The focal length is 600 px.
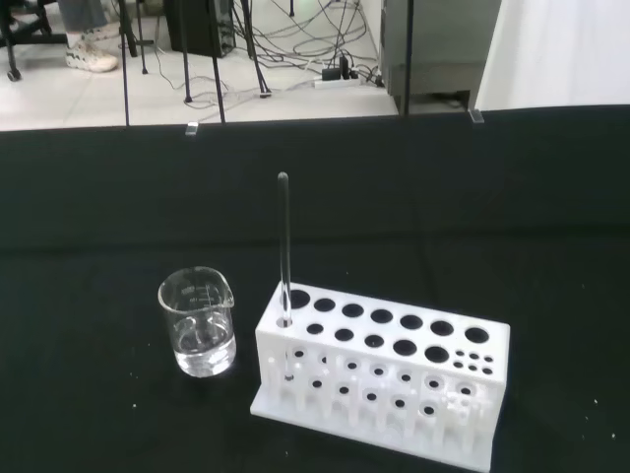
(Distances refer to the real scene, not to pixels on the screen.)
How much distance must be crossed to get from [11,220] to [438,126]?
0.684 m

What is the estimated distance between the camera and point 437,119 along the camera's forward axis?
105.3cm

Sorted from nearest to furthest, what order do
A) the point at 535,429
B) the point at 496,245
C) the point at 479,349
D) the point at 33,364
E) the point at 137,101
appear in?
the point at 479,349
the point at 535,429
the point at 33,364
the point at 496,245
the point at 137,101

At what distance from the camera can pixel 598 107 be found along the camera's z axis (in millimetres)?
1071

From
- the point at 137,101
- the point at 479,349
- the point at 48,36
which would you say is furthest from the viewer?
the point at 48,36

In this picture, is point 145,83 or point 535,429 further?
point 145,83

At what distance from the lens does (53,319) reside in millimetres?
704

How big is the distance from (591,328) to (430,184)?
0.319 meters

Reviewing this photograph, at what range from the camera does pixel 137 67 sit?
3092 millimetres

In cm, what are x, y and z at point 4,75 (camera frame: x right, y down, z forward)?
(-156.4, -81.0, 302.7)

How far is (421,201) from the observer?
2.845 ft

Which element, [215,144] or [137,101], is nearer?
[215,144]

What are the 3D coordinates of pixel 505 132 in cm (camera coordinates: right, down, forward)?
(31.4, -17.6, 101.4)

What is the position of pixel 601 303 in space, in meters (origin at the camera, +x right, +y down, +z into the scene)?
(0.329, 0.076, 0.704)

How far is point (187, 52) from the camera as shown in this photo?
3.205 m

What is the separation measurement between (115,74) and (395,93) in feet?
4.700

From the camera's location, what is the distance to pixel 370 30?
3.267 m

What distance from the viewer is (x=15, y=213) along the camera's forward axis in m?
0.869

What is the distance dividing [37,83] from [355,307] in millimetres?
2860

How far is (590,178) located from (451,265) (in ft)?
0.987

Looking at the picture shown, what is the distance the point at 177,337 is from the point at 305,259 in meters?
0.226

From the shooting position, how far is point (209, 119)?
2.649 meters

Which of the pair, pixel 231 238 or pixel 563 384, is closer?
pixel 563 384
